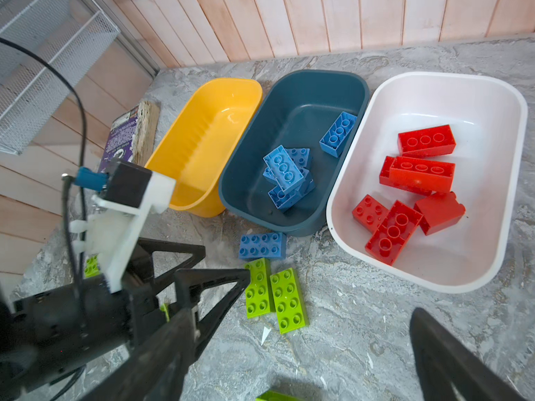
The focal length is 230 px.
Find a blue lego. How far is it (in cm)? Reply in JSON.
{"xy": [331, 142], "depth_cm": 35.4}
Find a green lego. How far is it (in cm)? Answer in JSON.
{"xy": [287, 293], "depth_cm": 28.3}
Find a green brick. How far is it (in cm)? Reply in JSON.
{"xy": [259, 301], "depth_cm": 28.8}
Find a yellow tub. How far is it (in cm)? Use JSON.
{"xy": [195, 150], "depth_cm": 46.7}
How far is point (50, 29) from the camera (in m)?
0.501
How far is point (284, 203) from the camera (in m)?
0.330
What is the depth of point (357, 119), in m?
0.304
